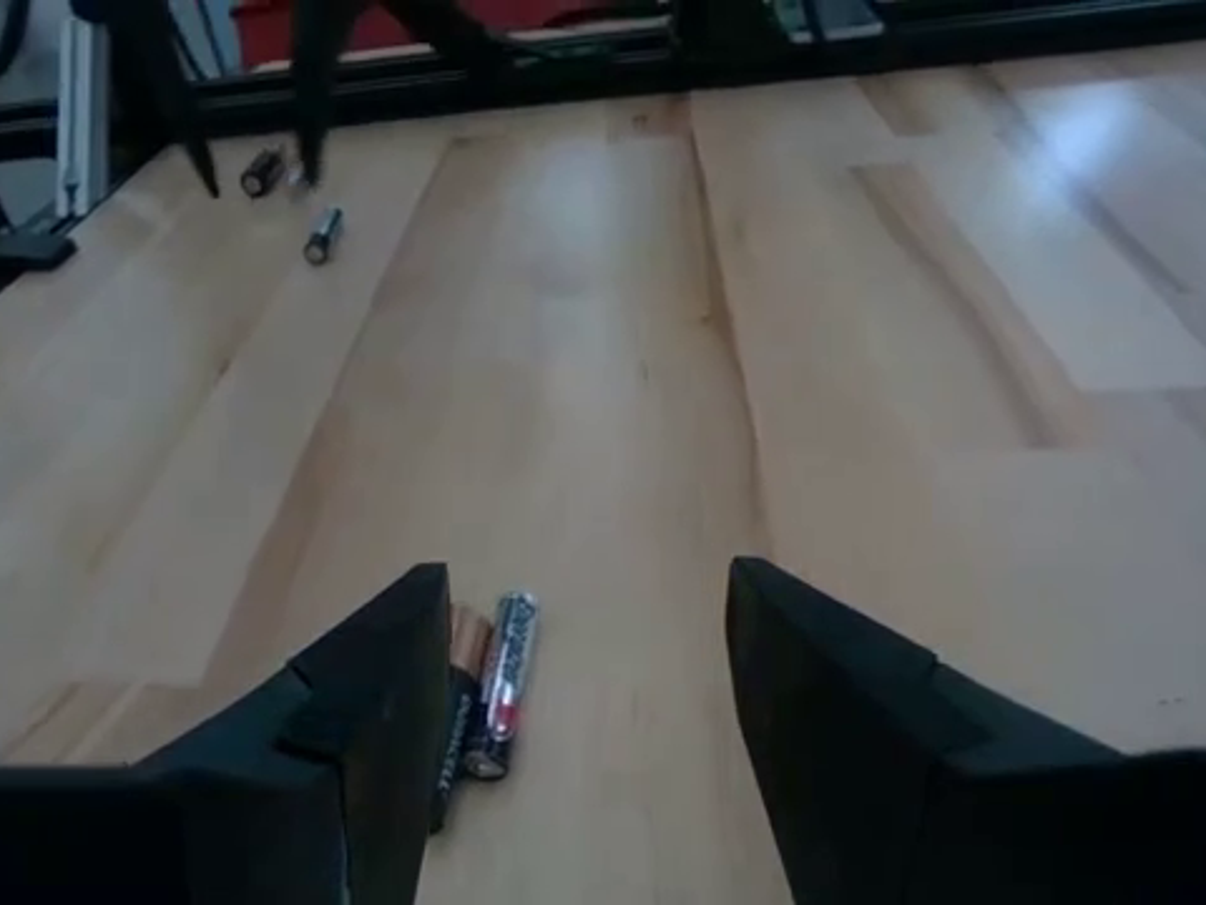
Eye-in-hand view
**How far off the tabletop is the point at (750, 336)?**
Its height is 0.0 in.

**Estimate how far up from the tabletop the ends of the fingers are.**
The drop is 2.8 in.

